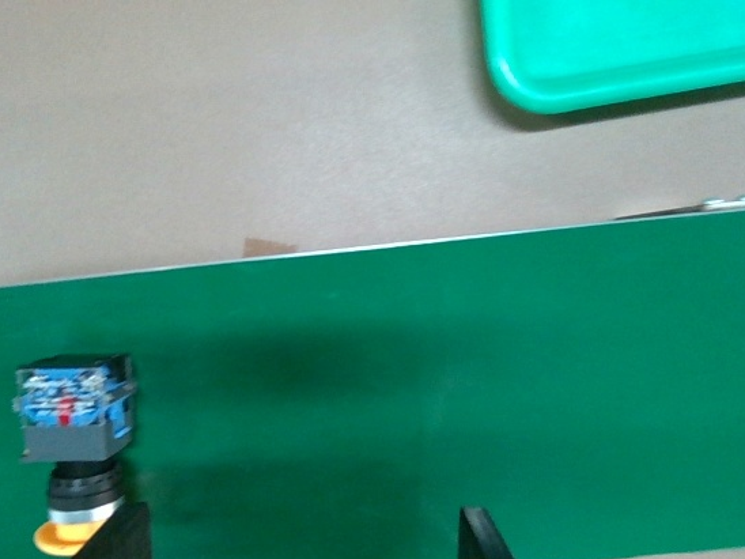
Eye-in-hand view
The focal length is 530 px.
Query: Is the green tray seen at [562, 55] right of the gripper or left of it?
Result: My answer: right.
Query: Along the gripper's pointing direction, would the green tray seen at [562, 55] lie beyond a 0.2 metres advance? True or false?
Result: False
Query: What's the image-vertical offset of the green tray seen at [562, 55] from the gripper's line in the wrist camera?
Result: Around 0.187 metres up, I think.
